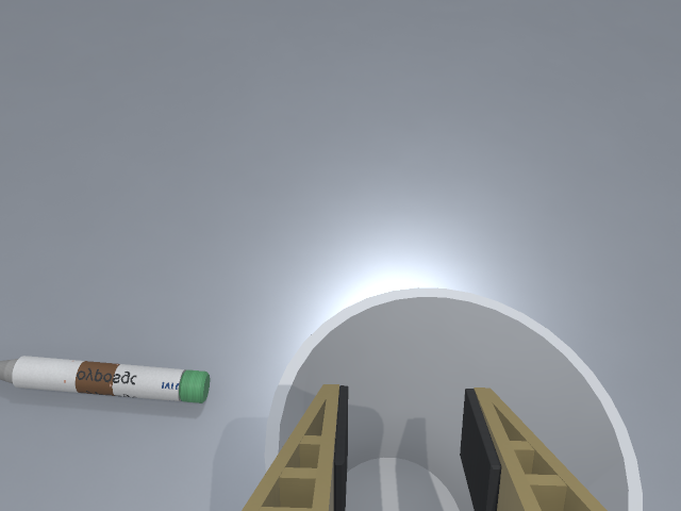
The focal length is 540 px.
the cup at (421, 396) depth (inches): 7.2
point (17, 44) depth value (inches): 14.9
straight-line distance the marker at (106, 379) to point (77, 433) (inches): 1.0
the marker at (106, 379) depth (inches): 8.6
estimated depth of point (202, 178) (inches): 12.2
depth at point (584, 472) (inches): 5.4
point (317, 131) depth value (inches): 13.4
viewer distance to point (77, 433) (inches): 8.6
